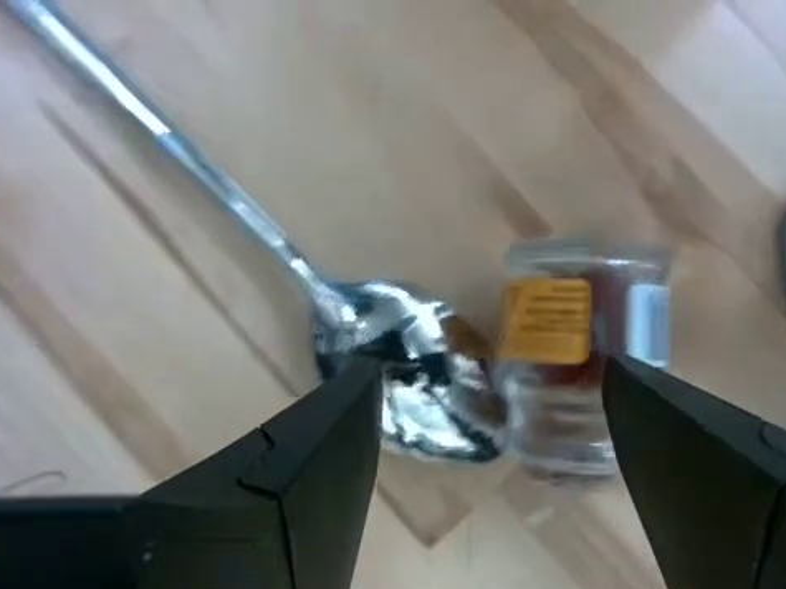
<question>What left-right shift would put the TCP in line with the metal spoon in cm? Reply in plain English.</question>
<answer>The side-to-side move that centers the gripper on the metal spoon is 3.1 cm to the left.</answer>
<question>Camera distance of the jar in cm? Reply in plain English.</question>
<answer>In this image, the depth of the jar is roughly 11.7 cm.</answer>
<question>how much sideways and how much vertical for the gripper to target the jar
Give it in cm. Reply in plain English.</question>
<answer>Lining the jaws up with the jar requires a translation of 1.8 cm to the right and 1.4 cm up.</answer>
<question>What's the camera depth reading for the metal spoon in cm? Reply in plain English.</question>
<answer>From the viewpoint of this photo, the metal spoon is 14.6 cm away.</answer>
